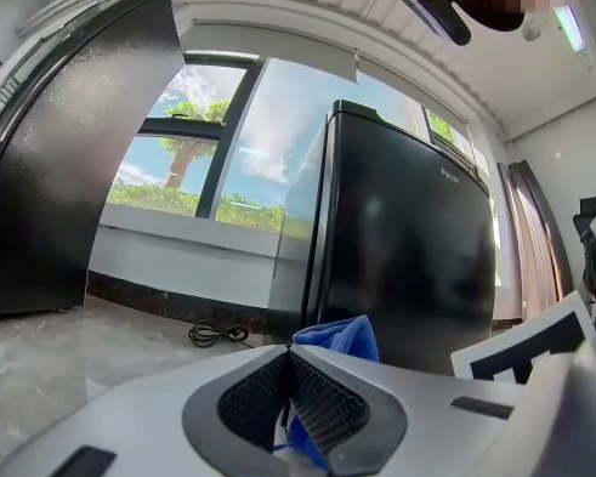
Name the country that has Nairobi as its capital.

Kenya

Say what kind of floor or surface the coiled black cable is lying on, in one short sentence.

It is lying on a shiny, grey, marble-like surface.

am i right that the surface at <362, 210> is further from camera than the surface at <134, 225>

no

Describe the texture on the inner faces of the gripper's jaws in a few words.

A fine, dark textured grid

Please report the distance between the lens and the surface at <382, 231>. [cm]

about 20.9 cm

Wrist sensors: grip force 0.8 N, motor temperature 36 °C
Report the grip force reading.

0.8 N

I'm checking: the fridge near <404, 254> further than 40 cm from the camera?

no

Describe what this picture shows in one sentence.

A wide-angle view from a gripper holding a blue cloth, with dark fridge-like appliances in front of windows that look out on greenery and a cloudy sky.

